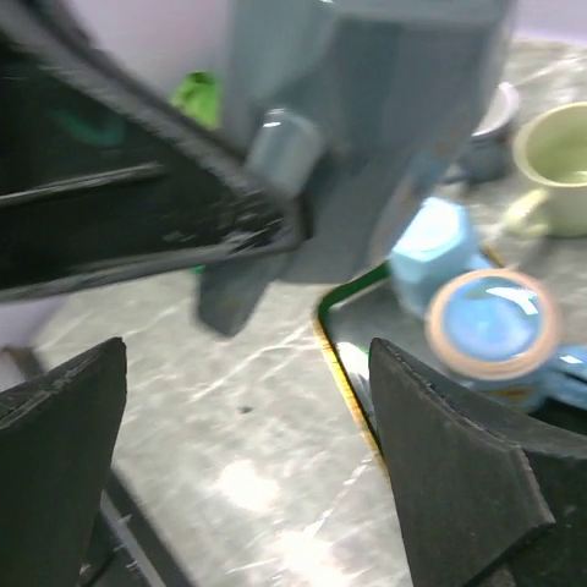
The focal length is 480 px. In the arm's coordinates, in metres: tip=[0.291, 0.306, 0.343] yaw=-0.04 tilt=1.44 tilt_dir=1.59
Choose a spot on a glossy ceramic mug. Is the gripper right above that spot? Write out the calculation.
Glossy ceramic mug: pixel (579, 152)
Going straight down, the gripper lands at: (246, 350)
Error right in the image ≈ 0.189 m
Error up in the image ≈ 0.284 m
Image right, in the arm's axes = (cos(yaw), sin(yaw)) = (cos(-0.04), sin(-0.04)) = (0.999, -0.040)
Image up, in the arm's axes = (-sin(yaw), cos(yaw)) = (0.040, 0.999)
Move = error right × image right + error up × image up = 0.189 × (0.999, -0.040) + 0.284 × (0.040, 0.999) = (0.200, 0.276) m
Goal = tip + move = (0.291, 0.306) + (0.200, 0.276) = (0.491, 0.582) m
Length of the move = √(0.200² + 0.276²) = 0.341 m
Lined up (within 0.02 m)? 0.341 ≥ 0.02, so no
